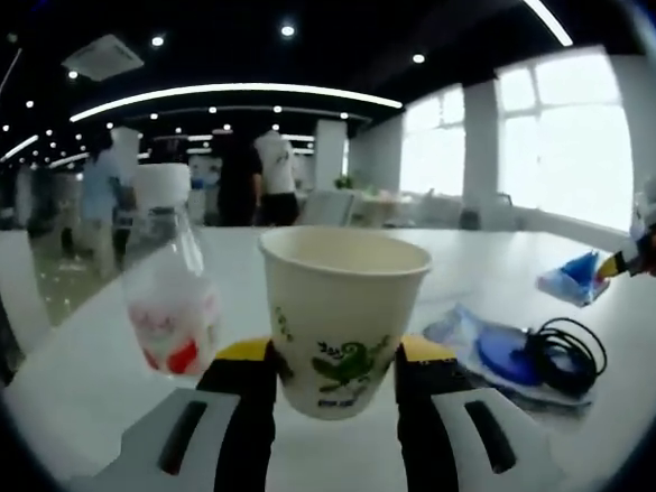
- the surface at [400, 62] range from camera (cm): 270.2
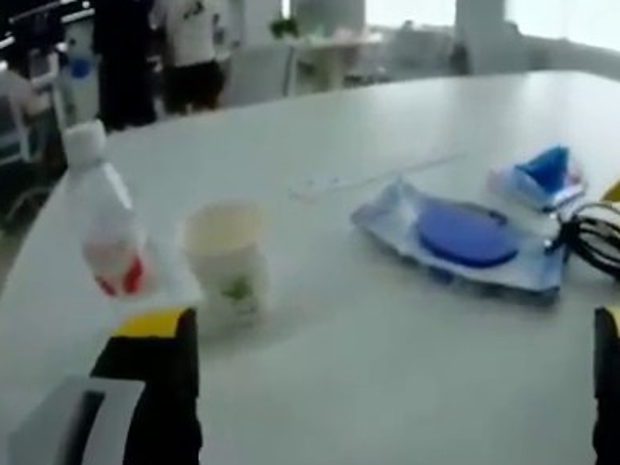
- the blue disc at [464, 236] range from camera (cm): 31.0
